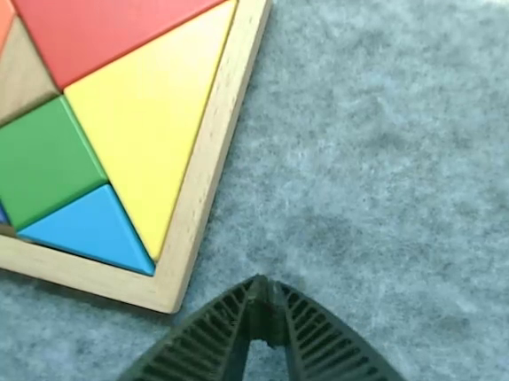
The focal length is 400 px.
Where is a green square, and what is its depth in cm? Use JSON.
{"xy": [50, 166], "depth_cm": 12.9}
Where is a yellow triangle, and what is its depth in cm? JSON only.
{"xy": [138, 108], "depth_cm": 13.2}
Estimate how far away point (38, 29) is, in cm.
13.5
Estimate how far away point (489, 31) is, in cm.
14.3
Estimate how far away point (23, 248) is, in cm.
12.7
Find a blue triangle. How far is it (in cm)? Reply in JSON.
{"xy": [91, 228], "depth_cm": 12.6}
